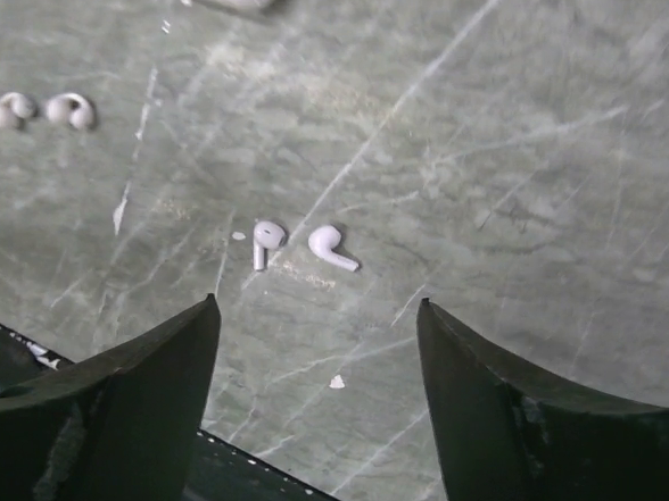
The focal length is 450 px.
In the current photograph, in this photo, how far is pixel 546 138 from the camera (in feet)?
0.734

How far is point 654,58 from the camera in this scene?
208mm

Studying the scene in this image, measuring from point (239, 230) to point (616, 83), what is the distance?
0.696 feet

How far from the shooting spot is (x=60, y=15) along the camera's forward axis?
0.942 feet

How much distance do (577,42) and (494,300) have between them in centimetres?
13.3

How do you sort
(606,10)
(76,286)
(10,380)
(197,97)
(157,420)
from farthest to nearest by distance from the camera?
(10,380) → (76,286) → (197,97) → (606,10) → (157,420)

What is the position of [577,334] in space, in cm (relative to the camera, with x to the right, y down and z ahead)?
(12.6, 4.4, 23.0)

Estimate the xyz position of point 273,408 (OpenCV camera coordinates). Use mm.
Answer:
(-38, 100, 280)

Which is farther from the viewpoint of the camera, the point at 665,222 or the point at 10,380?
the point at 10,380

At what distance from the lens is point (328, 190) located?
0.255 meters

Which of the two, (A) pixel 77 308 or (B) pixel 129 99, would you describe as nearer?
(B) pixel 129 99

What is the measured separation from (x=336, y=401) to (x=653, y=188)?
203 millimetres

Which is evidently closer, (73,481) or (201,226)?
(73,481)

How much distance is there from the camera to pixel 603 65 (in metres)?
0.214

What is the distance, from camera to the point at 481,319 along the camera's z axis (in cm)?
24.2

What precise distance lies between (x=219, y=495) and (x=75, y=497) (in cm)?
26.3

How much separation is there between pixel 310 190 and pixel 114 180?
0.135m

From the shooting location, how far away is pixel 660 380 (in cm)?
22.3

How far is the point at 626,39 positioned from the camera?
0.210 metres

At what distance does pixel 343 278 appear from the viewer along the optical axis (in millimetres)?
259

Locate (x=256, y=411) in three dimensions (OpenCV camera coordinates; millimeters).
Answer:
(-50, 103, 284)

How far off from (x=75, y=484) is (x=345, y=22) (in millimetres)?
241

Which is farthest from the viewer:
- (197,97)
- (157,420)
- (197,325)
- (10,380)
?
(10,380)
